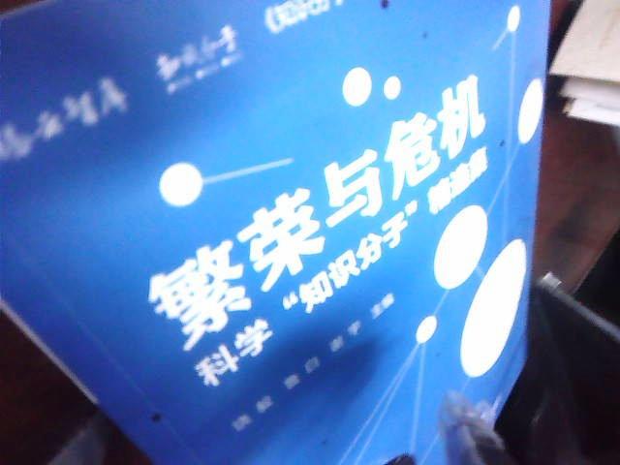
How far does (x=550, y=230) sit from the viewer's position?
0.827 ft

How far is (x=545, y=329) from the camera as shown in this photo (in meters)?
0.22

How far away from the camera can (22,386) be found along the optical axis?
8.5 centimetres

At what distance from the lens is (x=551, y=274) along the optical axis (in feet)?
0.91

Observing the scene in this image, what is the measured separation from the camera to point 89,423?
0.09 metres

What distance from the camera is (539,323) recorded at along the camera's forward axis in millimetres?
220

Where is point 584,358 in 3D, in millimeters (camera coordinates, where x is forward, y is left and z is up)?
(211, -127, -60)

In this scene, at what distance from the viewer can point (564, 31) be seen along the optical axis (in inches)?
7.21

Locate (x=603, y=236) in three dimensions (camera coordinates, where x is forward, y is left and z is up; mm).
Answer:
(331, -213, -2)

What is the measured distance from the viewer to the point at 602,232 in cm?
32.6

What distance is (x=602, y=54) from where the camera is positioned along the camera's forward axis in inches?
6.66
